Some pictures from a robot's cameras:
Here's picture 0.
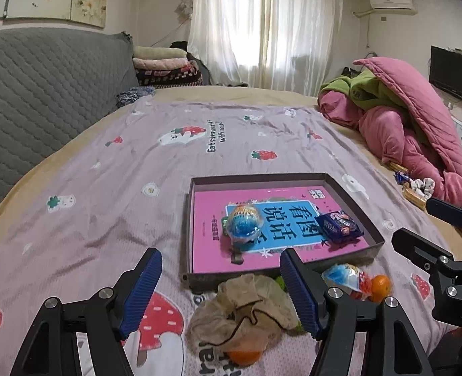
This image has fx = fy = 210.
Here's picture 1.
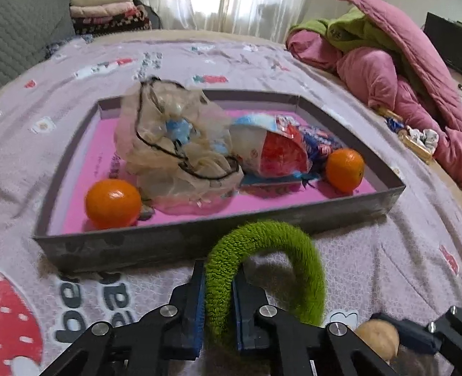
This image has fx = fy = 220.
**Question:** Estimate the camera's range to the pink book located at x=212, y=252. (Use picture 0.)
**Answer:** about 285 mm

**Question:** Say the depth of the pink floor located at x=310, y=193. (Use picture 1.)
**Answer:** about 187 mm

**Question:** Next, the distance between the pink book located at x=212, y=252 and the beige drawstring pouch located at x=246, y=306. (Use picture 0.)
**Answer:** about 122 mm

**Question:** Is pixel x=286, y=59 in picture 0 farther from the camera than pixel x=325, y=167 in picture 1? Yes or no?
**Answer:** yes

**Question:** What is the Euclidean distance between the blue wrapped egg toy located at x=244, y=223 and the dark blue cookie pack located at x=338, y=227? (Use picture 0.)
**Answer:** about 151 mm

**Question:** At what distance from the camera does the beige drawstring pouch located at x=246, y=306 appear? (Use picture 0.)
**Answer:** about 170 mm

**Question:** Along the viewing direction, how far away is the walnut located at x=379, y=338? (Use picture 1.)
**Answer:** about 81 mm

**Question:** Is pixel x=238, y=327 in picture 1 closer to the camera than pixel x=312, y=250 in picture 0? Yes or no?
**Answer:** yes

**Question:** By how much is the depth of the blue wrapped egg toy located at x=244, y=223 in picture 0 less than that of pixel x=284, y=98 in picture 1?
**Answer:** 50 mm

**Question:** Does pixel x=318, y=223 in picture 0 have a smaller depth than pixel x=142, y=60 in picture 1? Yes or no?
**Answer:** yes

